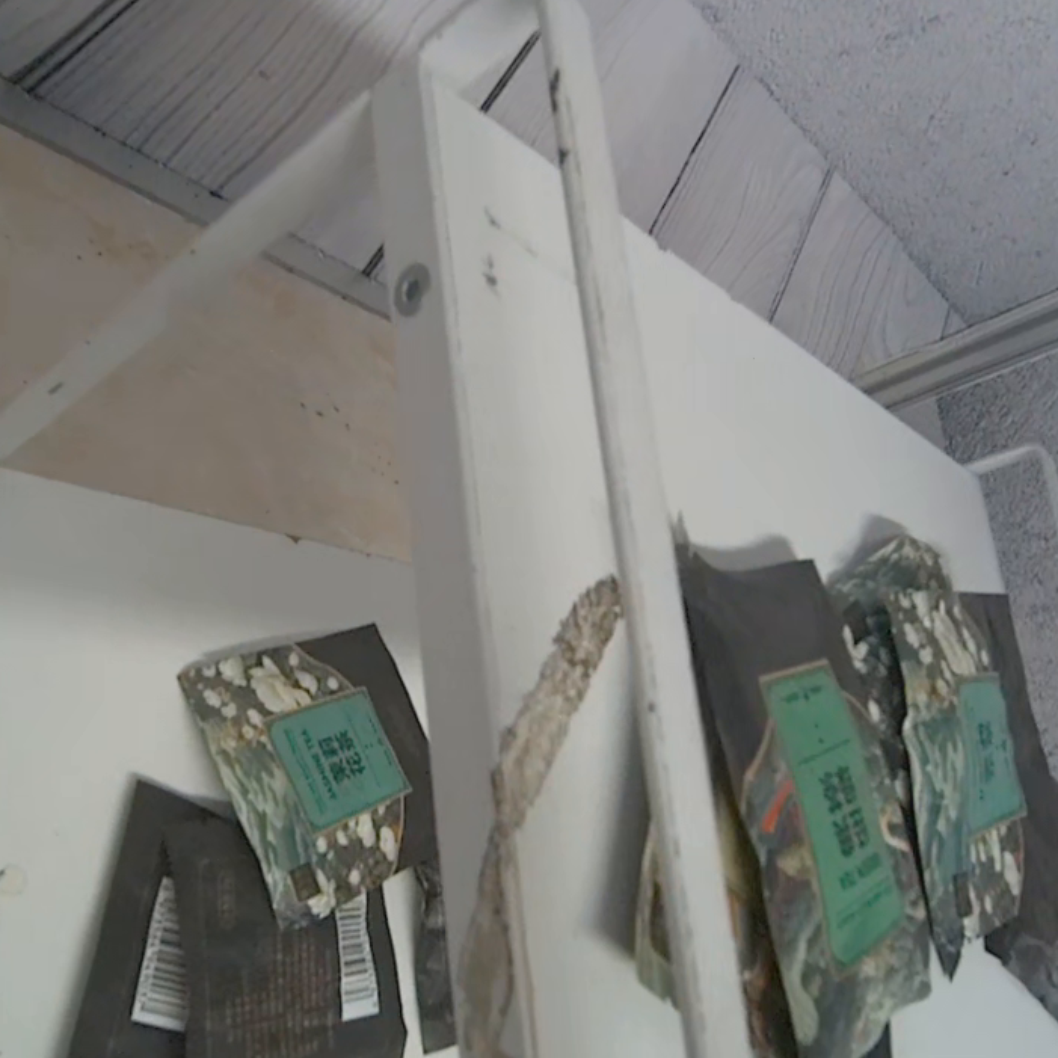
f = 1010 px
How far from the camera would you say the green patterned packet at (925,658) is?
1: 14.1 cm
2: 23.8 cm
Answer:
2
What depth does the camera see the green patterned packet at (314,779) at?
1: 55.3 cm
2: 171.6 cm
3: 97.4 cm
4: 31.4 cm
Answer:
4
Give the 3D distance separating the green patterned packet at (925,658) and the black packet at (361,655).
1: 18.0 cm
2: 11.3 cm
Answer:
1
